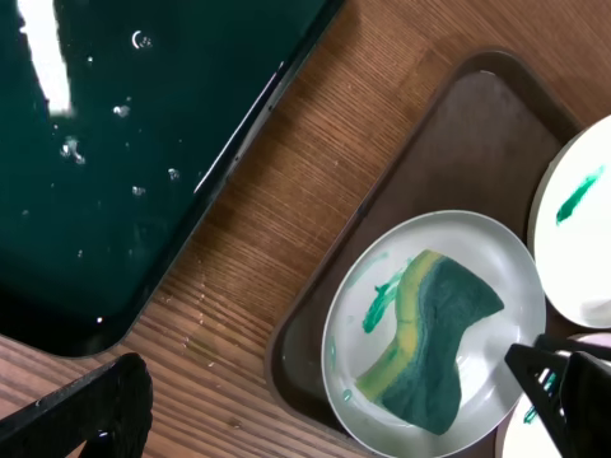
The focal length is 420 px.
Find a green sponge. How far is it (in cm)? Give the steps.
Location: (446, 298)
Opposite edges: (398, 416), (463, 267)
Size in the image = √((463 - 398)² + (416 - 267)²) = 163 px
Actual size ≈ 11.3 cm
Depth = focal length × actual size / size in the image = 420 × 11.3 / 163 = 29.1 cm
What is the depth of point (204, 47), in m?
0.238
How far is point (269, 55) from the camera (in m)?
0.250
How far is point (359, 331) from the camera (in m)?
0.291
